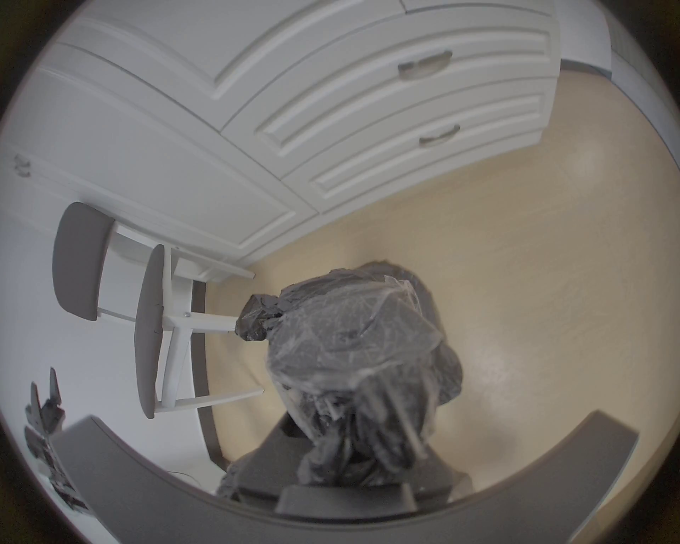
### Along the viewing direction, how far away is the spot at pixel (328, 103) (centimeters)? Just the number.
26.7

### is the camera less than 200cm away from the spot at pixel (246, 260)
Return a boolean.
true

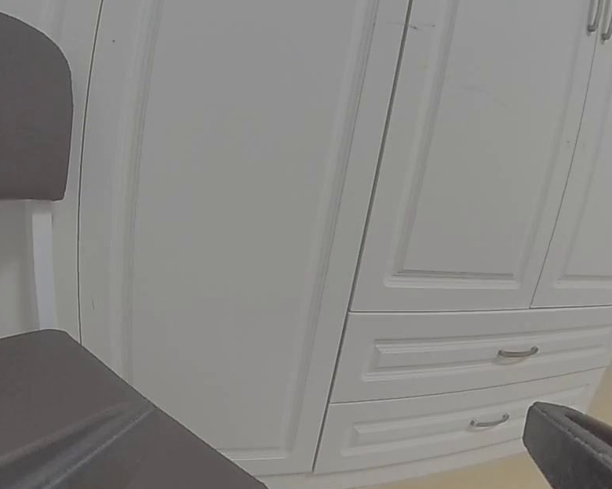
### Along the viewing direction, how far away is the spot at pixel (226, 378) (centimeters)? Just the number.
63.2

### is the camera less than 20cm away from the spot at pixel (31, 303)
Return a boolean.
false

